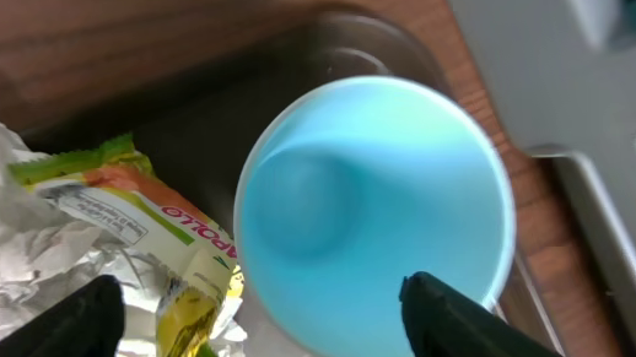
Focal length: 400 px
Question: What about the black tray near [198, 117], within 7 inches of the jaw tips? Reply YES or NO.
Answer: YES.

